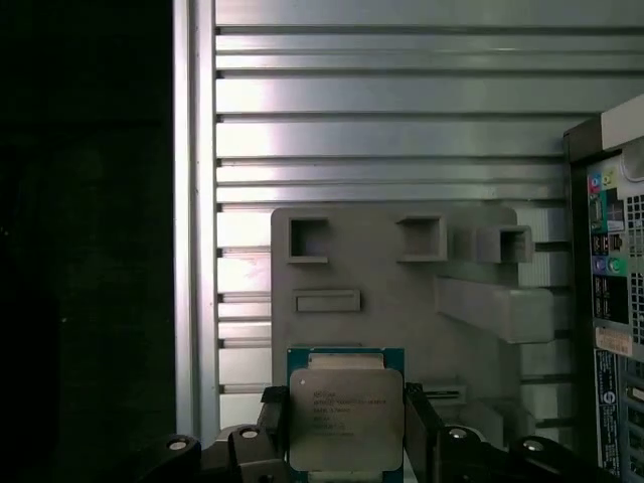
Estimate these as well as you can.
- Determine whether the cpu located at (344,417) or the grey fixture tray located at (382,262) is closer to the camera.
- the cpu
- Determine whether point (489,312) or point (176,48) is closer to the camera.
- point (489,312)
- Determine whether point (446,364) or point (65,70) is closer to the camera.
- point (446,364)
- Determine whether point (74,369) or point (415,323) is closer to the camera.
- point (415,323)
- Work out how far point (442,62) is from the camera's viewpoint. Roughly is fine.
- around 36 cm
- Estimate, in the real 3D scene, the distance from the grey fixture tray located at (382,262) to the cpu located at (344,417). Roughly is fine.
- around 21 cm
